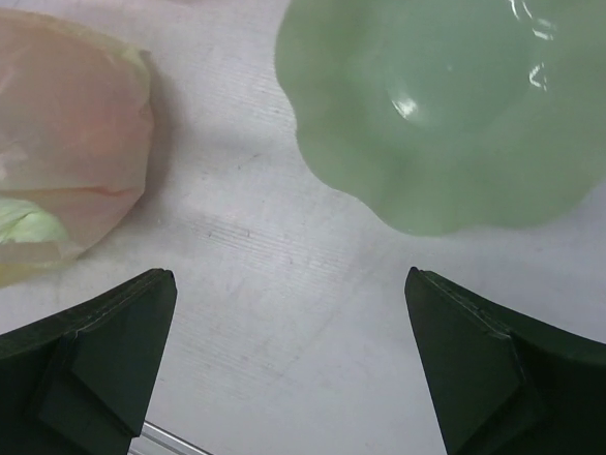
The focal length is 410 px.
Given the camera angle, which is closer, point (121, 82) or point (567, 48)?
point (567, 48)

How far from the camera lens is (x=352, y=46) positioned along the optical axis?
0.299m

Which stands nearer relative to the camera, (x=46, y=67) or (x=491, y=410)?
(x=491, y=410)

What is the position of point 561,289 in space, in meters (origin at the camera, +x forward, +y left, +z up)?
(0.305, -0.191, -0.045)

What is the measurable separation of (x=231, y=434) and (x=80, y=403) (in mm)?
365

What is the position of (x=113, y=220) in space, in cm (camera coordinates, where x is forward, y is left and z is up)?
(35.3, 16.7, 0.6)

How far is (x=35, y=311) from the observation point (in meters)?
0.449

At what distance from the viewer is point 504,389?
84 mm

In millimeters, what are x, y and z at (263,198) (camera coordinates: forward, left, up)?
(353, 35, 26)

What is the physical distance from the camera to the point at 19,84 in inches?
9.88

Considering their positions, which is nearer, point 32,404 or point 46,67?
point 32,404

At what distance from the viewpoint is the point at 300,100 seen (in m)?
0.277

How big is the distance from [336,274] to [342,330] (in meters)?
0.050

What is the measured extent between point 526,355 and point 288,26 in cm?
25.1

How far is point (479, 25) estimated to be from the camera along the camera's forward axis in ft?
0.932

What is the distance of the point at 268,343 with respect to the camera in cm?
37.7

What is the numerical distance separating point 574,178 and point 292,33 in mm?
197

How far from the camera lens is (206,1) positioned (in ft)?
1.105

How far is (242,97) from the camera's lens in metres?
0.343

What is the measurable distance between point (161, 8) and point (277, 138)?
0.511 feet

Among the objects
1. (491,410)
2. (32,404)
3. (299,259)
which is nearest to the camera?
(32,404)

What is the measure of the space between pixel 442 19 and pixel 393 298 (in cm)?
21.5

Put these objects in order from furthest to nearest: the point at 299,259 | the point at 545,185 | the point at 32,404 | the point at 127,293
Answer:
1. the point at 299,259
2. the point at 545,185
3. the point at 127,293
4. the point at 32,404
